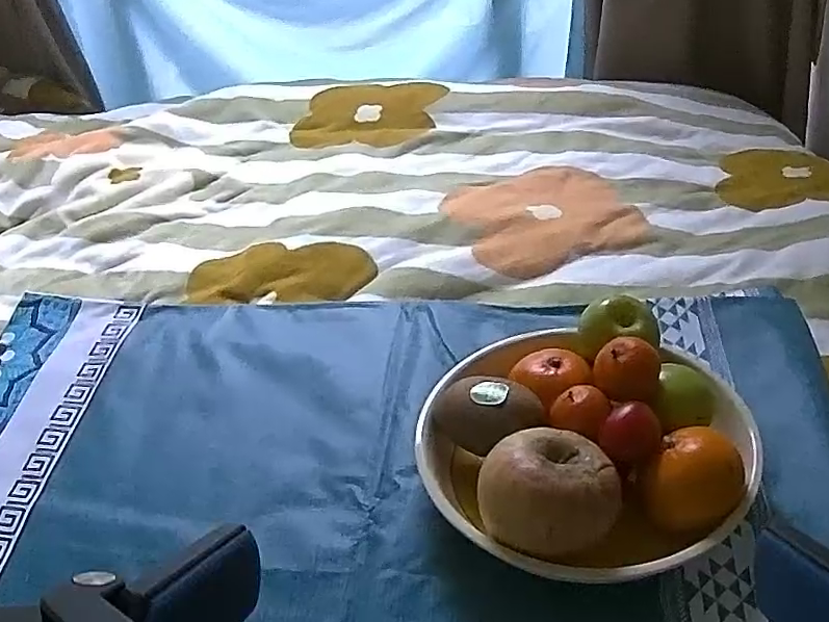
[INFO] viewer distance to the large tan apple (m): 0.366
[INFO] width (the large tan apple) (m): 0.071
